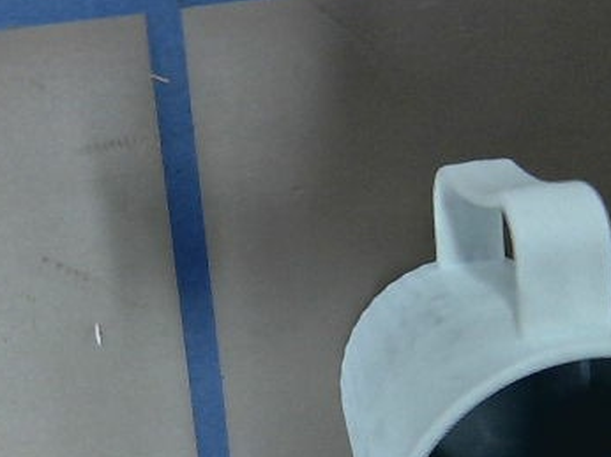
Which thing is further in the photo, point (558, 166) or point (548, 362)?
point (558, 166)

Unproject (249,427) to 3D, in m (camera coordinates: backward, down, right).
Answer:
(-0.247, 0.061, -0.017)

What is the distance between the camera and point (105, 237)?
0.233 m

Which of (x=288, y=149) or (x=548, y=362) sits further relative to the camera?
(x=288, y=149)

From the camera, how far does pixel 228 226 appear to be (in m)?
0.236

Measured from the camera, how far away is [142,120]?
228 mm

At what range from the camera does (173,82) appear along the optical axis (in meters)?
0.227

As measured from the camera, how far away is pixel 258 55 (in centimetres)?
22.8

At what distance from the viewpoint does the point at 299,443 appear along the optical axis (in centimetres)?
25.0

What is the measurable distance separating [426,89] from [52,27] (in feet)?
0.339

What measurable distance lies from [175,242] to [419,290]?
71mm

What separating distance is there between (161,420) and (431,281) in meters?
0.092

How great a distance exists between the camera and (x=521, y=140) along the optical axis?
0.237m

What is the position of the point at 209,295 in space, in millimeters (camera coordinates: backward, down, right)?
(-239, 20, -28)

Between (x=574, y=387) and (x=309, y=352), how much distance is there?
3.03 inches

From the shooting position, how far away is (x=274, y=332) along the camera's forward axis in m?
0.242

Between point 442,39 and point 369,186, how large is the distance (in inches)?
1.72

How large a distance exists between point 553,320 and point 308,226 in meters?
0.093

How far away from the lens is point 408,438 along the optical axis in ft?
0.508

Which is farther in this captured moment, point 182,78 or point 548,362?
point 182,78

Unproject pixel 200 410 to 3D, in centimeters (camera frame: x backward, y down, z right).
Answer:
(-24.5, 5.5, -3.2)
